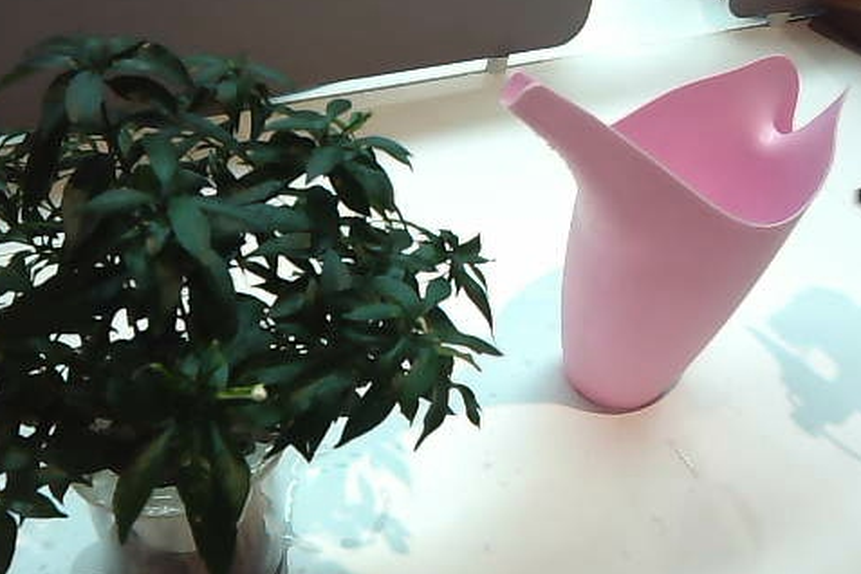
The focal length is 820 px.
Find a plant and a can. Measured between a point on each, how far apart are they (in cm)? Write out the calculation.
Plant: pixel (156, 307), depth ≈ 22.8 cm
Can: pixel (677, 233), depth ≈ 44.3 cm
Gap in the image plane ≈ 23.0 cm
Depth gap = 44.3 - 22.8 = 21.5 cm
Distance = sqrt(gap in the image plane^2 + depth gap^2) = sqrt(23.0^2 + 21.5^2) = 31.5 cm
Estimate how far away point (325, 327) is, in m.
0.266
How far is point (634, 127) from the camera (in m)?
0.519
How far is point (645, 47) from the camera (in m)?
0.986
